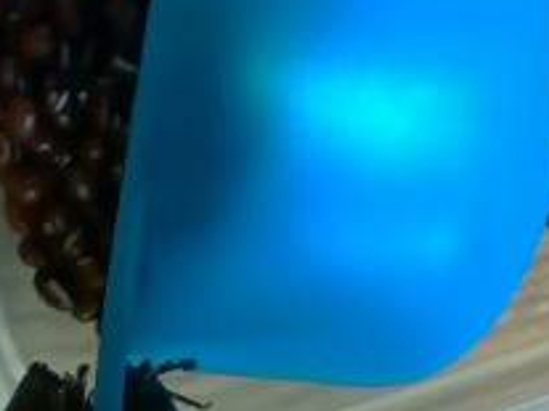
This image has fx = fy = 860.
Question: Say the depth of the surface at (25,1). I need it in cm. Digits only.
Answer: 12.9

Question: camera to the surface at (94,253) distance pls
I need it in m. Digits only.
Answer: 0.145

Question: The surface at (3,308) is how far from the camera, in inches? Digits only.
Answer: 7.2

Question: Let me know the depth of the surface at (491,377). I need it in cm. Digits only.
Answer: 23.4

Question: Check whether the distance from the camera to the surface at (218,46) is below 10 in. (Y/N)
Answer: Y

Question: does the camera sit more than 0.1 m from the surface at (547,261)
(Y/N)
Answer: Y

